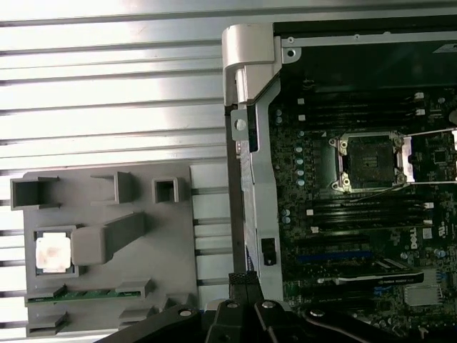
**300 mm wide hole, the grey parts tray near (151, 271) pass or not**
Yes

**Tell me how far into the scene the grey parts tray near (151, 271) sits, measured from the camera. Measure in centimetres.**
36.4 cm or so.

